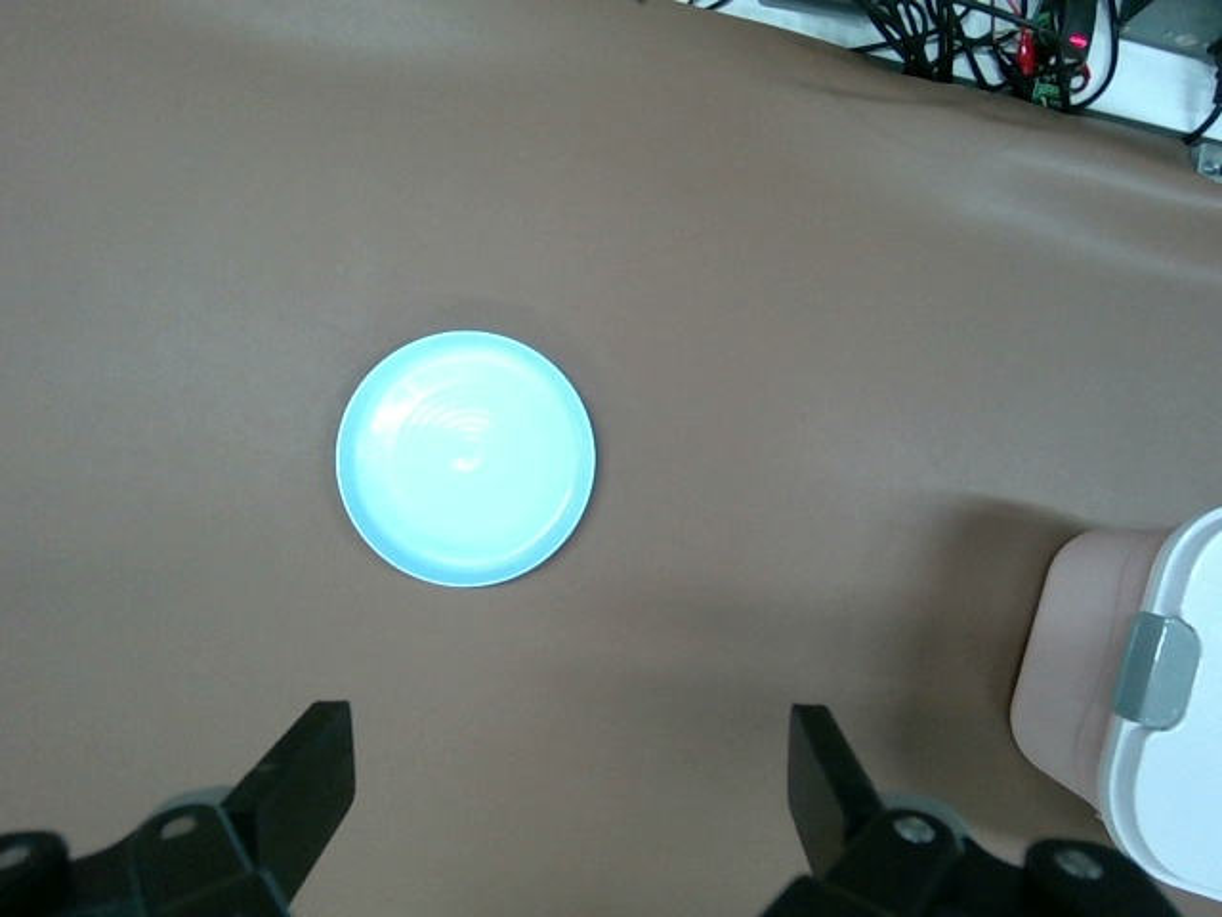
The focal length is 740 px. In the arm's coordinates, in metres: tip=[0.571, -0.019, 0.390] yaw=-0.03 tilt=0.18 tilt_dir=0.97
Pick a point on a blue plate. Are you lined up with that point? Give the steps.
Blue plate: pixel (464, 449)
Spot straight below the gripper: (554, 583)
Offset right in the picture ≈ -0.065 m
Offset up in the picture ≈ 0.100 m
Picture right, in the arm's axes = (cos(yaw), sin(yaw)) = (cos(-0.03), sin(-0.03)) = (1.000, -0.030)
Picture up, in the arm's axes = (-sin(yaw), cos(yaw)) = (0.030, 1.000)
Move = offset right * picture right + offset up * picture up = -0.065 * (1.000, -0.030) + 0.100 * (0.030, 1.000) = (-0.062, 0.102) m
Target = tip + move = (0.571, -0.019) + (-0.062, 0.102) = (0.509, 0.083) m
Distance to move = sqrt((-0.062)^2 + 0.102^2) = 0.119 m
Lined up (within 0.02 m)? 0.119 >= 0.02, so no
